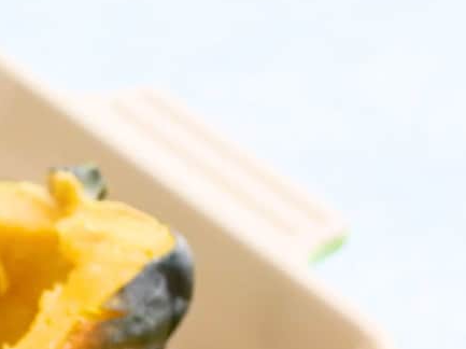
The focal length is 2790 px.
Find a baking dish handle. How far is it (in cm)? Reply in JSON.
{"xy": [220, 175], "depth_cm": 98.6}
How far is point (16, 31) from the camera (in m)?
1.239
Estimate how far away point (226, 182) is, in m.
0.983
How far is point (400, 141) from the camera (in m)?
1.132
